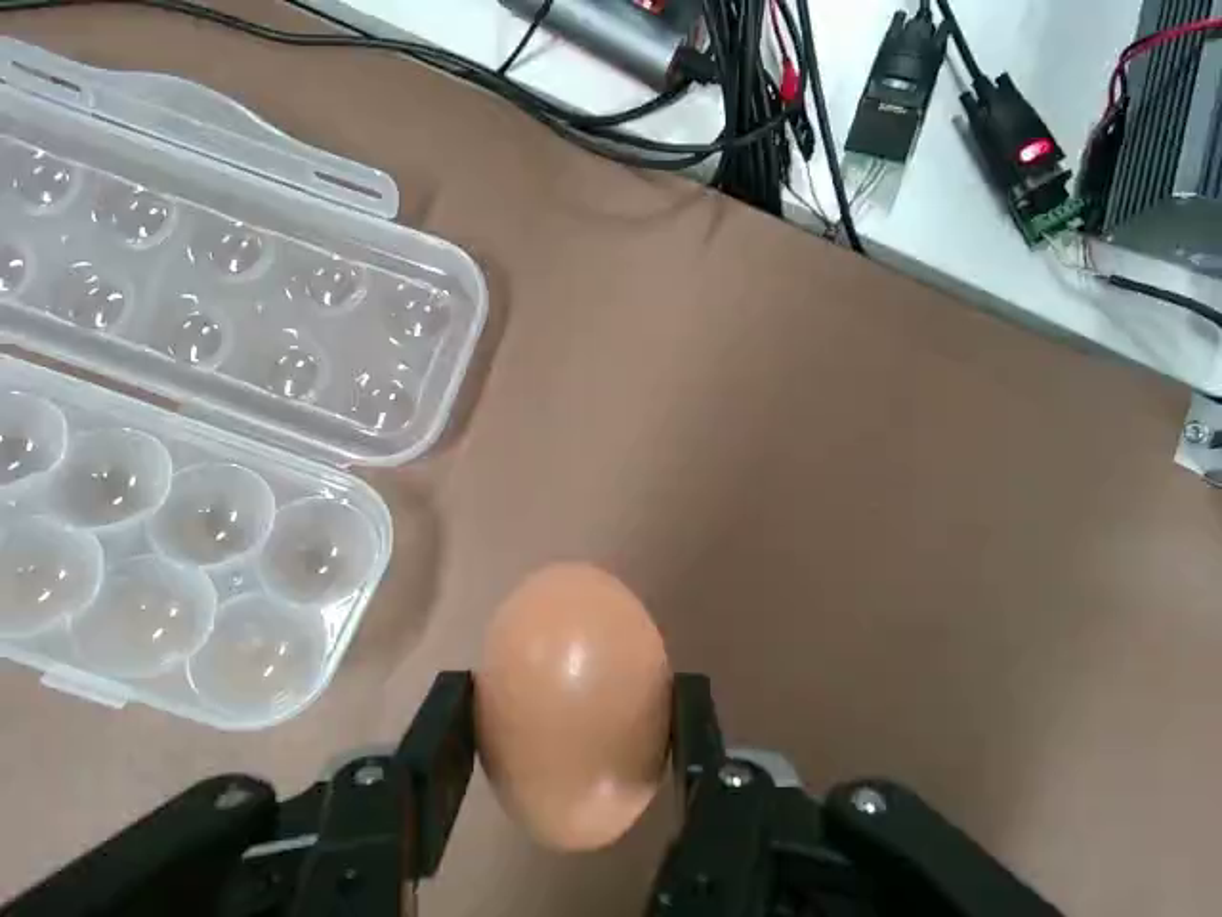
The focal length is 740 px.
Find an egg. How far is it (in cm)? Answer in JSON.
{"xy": [575, 669], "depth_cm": 14.6}
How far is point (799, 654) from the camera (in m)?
0.351
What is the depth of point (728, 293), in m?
0.369
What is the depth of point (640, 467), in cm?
35.6
